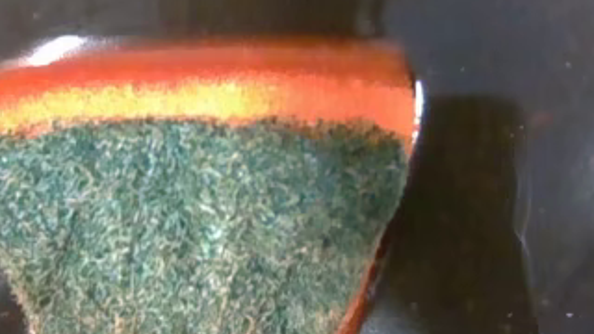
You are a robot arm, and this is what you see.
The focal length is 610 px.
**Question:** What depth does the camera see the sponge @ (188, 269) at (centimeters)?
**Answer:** 7.8

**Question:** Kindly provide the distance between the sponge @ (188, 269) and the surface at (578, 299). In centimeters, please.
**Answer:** 6.3

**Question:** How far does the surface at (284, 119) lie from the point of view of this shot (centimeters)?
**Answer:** 7.8

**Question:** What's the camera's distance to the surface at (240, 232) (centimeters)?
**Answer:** 7.9

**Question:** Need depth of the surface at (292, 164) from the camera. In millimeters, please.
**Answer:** 79

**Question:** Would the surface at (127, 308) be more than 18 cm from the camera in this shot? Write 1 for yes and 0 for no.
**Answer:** 0

